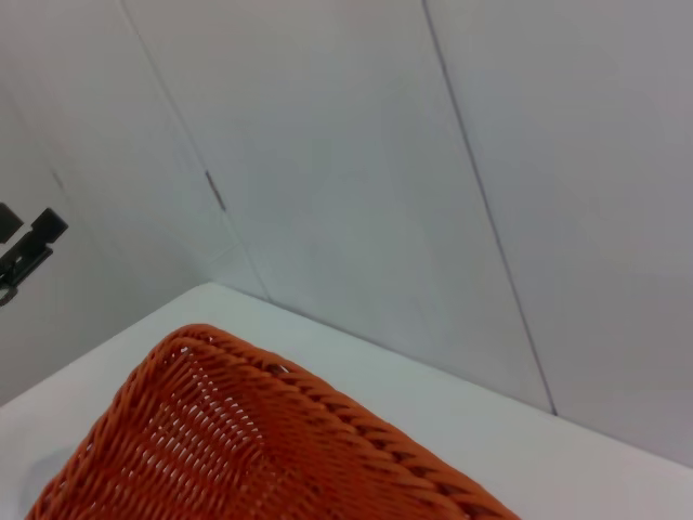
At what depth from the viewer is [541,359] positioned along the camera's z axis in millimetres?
392

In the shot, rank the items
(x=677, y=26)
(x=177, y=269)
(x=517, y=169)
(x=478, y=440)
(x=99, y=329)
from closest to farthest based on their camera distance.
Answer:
(x=677, y=26)
(x=517, y=169)
(x=478, y=440)
(x=177, y=269)
(x=99, y=329)

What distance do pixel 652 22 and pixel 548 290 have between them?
0.155 m

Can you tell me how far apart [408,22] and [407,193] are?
10.9cm

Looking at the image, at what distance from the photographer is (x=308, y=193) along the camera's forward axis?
51.1 centimetres

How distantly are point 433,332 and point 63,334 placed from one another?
3.563ft

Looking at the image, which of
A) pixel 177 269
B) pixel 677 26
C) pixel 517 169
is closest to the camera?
pixel 677 26

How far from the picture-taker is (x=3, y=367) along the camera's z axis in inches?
51.03

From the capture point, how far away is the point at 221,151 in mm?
600

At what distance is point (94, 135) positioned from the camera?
919mm

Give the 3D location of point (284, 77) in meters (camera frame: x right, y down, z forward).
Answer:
(-0.047, -0.125, 0.445)

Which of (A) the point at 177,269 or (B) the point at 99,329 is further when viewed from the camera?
(B) the point at 99,329

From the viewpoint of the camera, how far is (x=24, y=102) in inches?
46.39

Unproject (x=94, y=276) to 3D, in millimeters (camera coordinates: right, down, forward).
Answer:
(-535, 31, 1365)

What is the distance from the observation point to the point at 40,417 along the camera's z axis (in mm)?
694

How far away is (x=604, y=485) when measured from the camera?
353 mm

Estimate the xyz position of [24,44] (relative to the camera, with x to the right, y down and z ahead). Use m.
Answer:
(-0.473, -0.311, 0.949)

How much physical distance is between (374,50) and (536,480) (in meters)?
0.256

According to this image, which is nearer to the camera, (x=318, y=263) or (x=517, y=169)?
(x=517, y=169)

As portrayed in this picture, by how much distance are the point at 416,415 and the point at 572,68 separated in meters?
0.274

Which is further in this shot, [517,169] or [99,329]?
[99,329]

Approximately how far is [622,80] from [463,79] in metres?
0.083

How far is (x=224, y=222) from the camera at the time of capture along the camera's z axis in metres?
0.702
